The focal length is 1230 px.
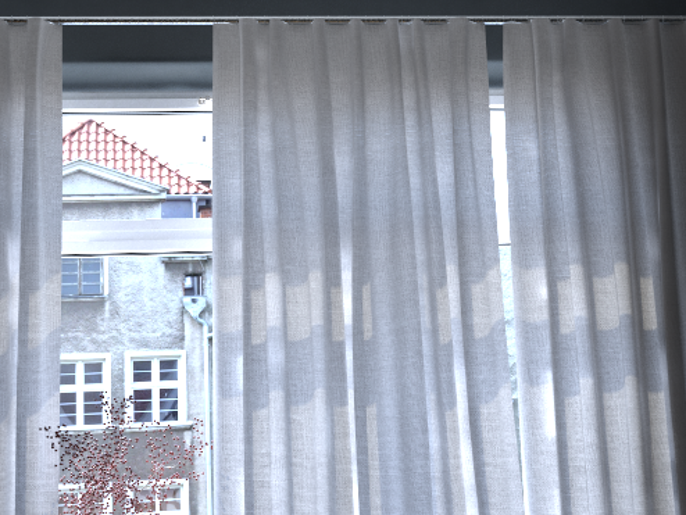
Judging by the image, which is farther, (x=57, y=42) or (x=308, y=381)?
(x=57, y=42)

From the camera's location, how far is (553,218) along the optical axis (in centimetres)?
368

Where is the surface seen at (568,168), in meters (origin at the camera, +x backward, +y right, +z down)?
(-3.77, 0.70, -0.28)

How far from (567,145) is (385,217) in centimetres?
61

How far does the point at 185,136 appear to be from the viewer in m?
4.18

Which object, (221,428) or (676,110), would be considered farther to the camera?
(676,110)

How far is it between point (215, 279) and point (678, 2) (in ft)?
5.94

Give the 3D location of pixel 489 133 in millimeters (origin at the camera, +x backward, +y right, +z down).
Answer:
(-3806, 453, -383)

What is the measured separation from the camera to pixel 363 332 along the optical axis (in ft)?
11.8

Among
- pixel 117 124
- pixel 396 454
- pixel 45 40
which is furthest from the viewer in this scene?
pixel 117 124

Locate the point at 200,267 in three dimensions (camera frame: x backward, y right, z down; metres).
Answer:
(-4.08, -0.46, 0.03)

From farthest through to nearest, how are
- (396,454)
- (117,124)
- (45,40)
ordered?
(117,124), (45,40), (396,454)

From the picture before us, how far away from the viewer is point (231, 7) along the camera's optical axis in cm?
407

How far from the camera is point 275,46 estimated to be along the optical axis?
380 centimetres

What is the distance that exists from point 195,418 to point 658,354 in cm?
138

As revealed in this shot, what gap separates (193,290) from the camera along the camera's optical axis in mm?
4061

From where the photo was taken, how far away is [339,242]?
3662 millimetres

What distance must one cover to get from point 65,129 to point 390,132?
3.69ft

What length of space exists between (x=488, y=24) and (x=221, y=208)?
3.60 ft

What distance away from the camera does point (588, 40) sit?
3.87 m

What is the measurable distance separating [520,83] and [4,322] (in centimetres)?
168

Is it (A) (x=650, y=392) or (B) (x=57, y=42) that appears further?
(B) (x=57, y=42)

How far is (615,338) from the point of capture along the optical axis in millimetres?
3605
